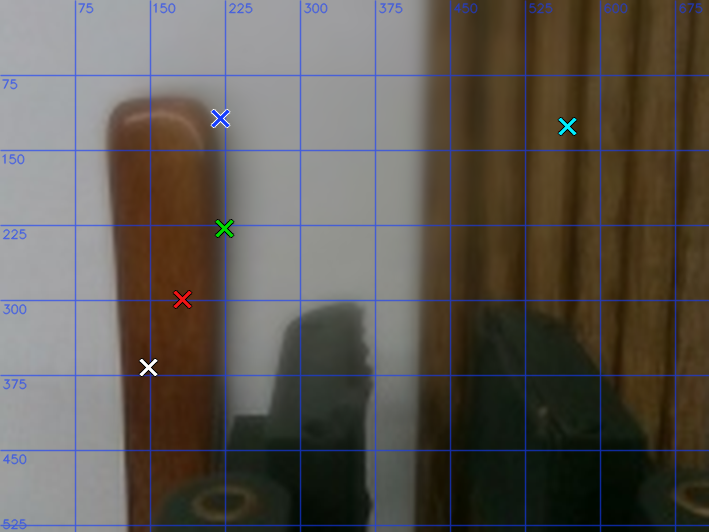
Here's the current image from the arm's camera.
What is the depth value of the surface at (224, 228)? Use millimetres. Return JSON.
{"result_mm": 124}
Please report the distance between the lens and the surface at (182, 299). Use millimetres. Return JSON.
{"result_mm": 116}
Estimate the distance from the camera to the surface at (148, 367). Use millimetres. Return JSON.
{"result_mm": 116}
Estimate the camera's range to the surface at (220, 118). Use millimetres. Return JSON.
{"result_mm": 125}
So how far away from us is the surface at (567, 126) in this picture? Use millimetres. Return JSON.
{"result_mm": 114}
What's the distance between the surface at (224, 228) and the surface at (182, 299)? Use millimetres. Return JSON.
{"result_mm": 14}
